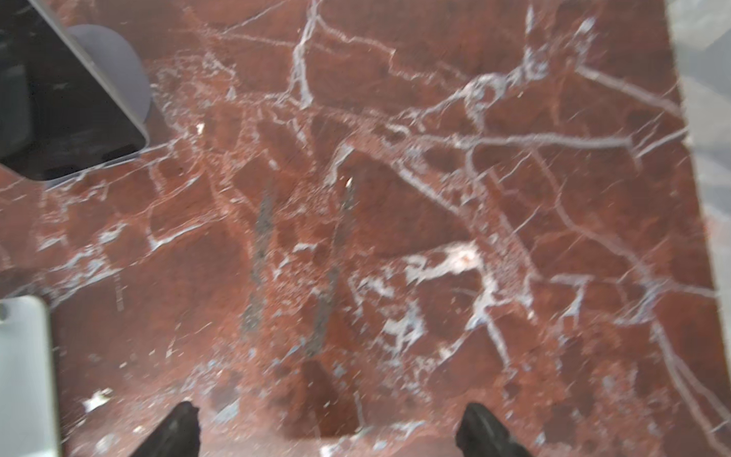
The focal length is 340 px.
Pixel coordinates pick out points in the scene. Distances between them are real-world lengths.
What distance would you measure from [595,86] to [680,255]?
0.122 meters

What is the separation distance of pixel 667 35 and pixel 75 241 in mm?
428

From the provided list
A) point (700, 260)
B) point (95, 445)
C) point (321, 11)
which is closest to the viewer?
point (95, 445)

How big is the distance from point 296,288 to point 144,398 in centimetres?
10.7

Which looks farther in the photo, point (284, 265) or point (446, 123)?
point (446, 123)

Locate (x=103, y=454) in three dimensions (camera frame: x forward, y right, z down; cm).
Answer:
(18.7, -15.2, 12.3)

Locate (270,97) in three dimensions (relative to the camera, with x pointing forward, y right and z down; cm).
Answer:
(22.2, -6.4, -8.1)

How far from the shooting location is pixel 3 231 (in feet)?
0.610

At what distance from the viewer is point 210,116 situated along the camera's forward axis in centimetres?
21.4

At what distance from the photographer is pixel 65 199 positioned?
19.4 cm

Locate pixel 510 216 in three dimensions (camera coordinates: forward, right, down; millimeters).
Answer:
(244, 95, -8)

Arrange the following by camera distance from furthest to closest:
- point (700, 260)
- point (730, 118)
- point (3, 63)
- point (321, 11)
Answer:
point (730, 118)
point (700, 260)
point (321, 11)
point (3, 63)

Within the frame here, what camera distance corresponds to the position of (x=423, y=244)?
0.232 metres

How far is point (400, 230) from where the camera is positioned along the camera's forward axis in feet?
0.754

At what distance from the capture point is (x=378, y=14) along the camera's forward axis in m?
0.241

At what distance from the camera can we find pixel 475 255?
0.237 m

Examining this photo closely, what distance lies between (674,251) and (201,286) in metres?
0.315

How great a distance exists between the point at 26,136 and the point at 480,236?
0.851ft

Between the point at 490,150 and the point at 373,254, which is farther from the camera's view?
the point at 490,150

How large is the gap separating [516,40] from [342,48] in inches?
4.94

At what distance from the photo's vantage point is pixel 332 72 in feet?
0.759

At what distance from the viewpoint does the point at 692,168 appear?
0.890 feet

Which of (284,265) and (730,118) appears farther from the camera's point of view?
(730,118)
